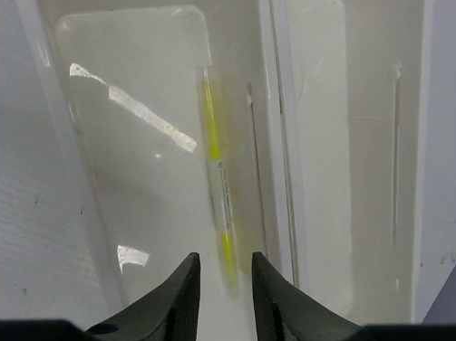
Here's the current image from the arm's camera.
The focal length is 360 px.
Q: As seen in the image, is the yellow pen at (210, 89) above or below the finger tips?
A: above
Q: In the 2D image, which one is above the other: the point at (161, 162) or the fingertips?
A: the point at (161, 162)
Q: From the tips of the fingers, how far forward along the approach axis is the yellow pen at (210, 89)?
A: 10.2 cm
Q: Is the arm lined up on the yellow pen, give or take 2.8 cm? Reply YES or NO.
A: YES
